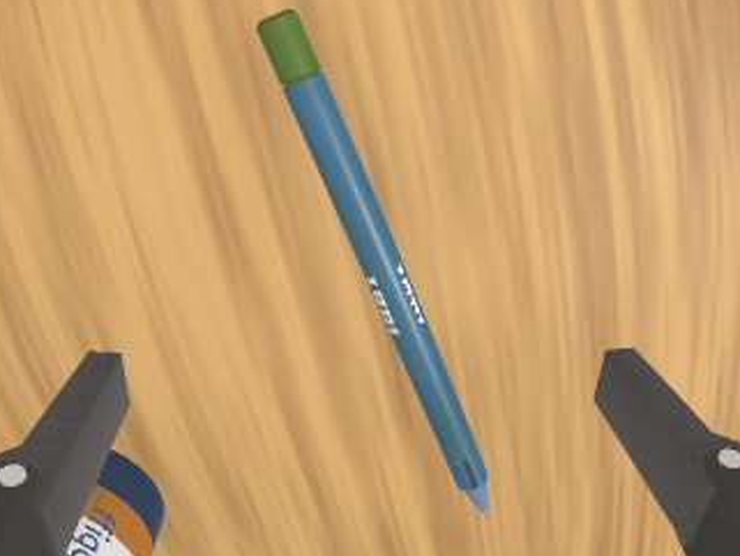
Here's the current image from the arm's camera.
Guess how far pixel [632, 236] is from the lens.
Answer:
13.9 cm.
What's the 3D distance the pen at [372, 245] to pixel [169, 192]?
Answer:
4.6 cm.
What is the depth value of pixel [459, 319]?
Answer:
14.5 cm.
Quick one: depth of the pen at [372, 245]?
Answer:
12.7 cm.
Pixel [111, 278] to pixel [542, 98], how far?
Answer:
10.7 cm.
